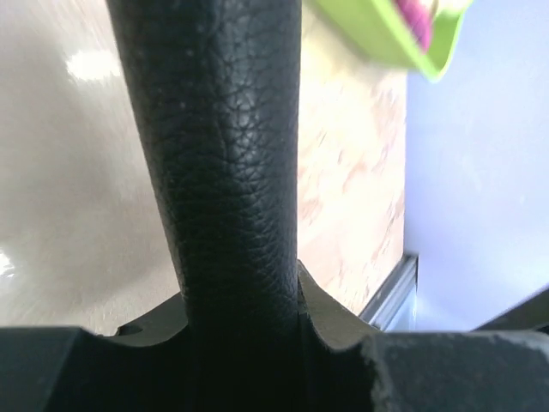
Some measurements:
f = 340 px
Need depth of pixel 148,46 from the camera.
roughly 1.9 inches
Which lies at a shorter distance from the camera: pixel 53,80 or pixel 401,32?
pixel 53,80
Please compare pixel 438,244 and pixel 495,181 and say which is nearer to the camera.
pixel 495,181
distance from camera to pixel 119,148?
roughly 7.9 inches
From where this photo was taken, how far away is pixel 335,62?
roughly 14.0 inches
Kindly provide the distance between pixel 401,32 and pixel 438,244.
roughly 18.6 inches
